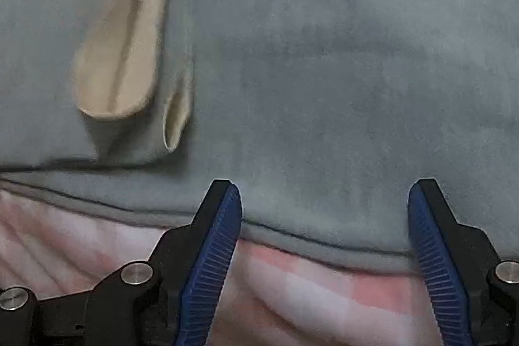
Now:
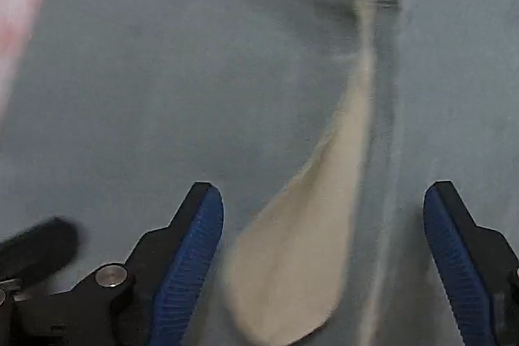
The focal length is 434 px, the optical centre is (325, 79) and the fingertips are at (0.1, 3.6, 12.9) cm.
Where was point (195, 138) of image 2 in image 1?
[79, 18]
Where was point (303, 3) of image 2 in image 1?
out of view
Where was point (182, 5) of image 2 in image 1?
out of view
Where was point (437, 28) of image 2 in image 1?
out of view
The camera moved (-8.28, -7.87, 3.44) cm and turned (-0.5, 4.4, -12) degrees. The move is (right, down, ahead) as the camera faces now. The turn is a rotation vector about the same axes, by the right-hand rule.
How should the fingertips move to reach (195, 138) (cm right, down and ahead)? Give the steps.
Same point in image 1: (79, 18)
Lens distortion: too large to triangulate
Depth ≈ 14.9 cm
Right of the camera ≈ -4.7 cm
Down from the camera ≈ 2.1 cm
From the fingertips = (right, down, depth) - fingertips = (-4.7, 2.1, 14.9) - (0.1, 3.6, 12.9) = (-4.8, -1.5, 2.0) cm
Between the fingers? no
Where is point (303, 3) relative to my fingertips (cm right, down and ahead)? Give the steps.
Same point in image 1: out of view, so can't triangulate
Depth ≈ 15.5 cm
Right of the camera = (x - centre x) · depth / focal length = (303 - 325) · 15.5 / 434 = -0.8 cm
Down from the camera = (y - centre y) · depth / focal length = (3 - 79) · 15.5 / 434 = -2.7 cm
From the fingertips = (right, down, depth) - fingertips = (-0.8, -2.7, 15.5) - (0.1, 3.6, 12.9) = (-0.9, -6.3, 2.6) cm
Between the fingers? no
